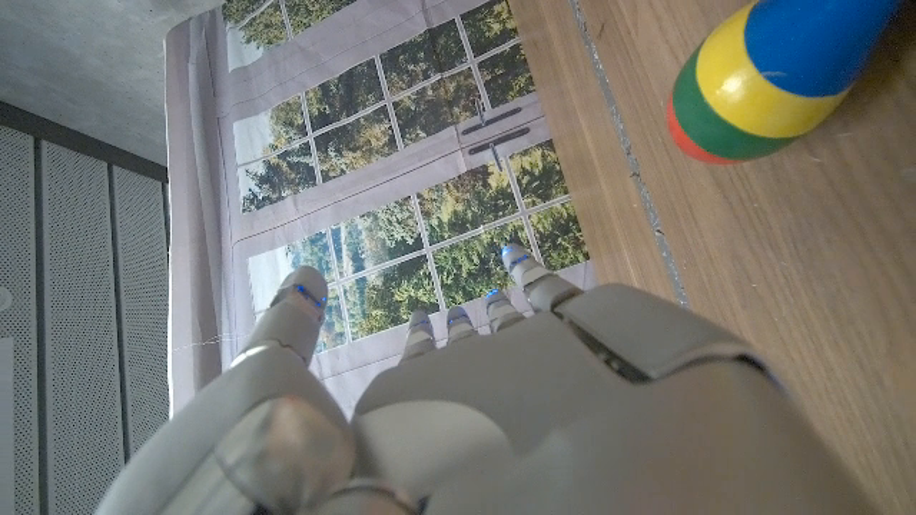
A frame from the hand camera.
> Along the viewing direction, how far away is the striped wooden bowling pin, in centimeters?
Approximately 12.1 centimetres.
